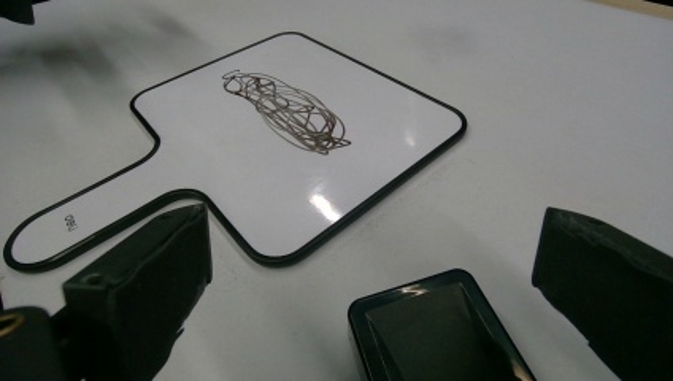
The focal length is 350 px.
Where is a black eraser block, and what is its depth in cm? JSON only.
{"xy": [432, 334], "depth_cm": 11.6}
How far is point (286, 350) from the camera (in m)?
0.141
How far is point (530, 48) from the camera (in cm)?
28.6
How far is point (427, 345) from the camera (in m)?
0.113
